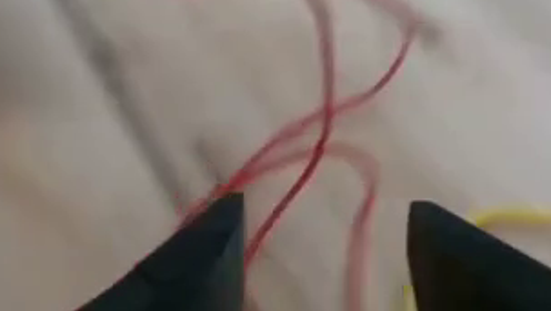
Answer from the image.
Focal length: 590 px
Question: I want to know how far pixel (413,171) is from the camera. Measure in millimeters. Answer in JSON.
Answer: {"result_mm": 203}

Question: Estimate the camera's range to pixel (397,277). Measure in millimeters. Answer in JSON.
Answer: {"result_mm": 178}

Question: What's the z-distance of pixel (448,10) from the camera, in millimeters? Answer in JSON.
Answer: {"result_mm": 265}

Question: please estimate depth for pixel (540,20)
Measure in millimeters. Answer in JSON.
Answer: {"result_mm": 272}

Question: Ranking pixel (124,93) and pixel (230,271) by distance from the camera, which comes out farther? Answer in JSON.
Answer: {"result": "pixel (124,93)"}

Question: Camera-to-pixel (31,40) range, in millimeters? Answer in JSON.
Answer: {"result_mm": 208}

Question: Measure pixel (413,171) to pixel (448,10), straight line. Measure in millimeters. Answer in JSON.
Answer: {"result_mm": 100}

